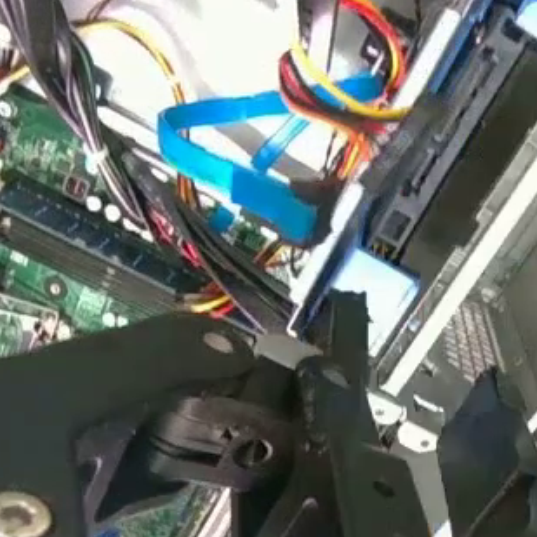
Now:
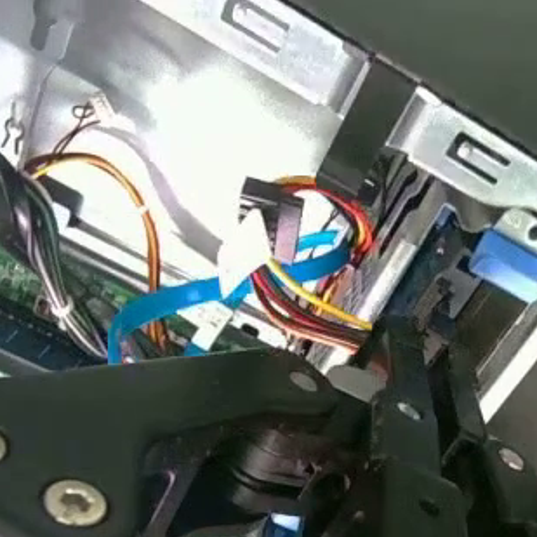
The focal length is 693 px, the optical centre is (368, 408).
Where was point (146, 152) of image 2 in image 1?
[174, 27]
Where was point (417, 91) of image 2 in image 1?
out of view
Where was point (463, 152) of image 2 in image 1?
out of view
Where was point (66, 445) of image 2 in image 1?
on the gripper
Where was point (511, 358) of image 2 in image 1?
out of view
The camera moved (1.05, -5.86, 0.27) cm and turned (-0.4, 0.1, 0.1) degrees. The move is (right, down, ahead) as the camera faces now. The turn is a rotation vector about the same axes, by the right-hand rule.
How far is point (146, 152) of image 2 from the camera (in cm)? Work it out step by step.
Same point in image 1: (174, 27)
Lens distortion: too large to triangulate
Depth by eye ≈ 29.5 cm
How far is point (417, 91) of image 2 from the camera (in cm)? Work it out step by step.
Same point in image 1: out of view, so can't triangulate
Depth by eye ≈ 12.6 cm
